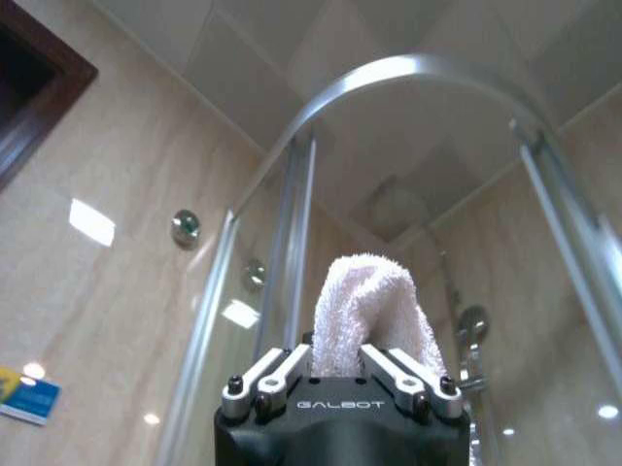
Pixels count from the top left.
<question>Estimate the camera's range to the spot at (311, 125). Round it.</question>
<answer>about 89 cm</answer>
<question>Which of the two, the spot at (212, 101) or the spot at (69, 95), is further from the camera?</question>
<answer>the spot at (212, 101)</answer>
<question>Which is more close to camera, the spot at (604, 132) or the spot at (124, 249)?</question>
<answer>the spot at (124, 249)</answer>
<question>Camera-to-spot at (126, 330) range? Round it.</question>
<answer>about 82 cm</answer>
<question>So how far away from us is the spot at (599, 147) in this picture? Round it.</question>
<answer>about 106 cm</answer>
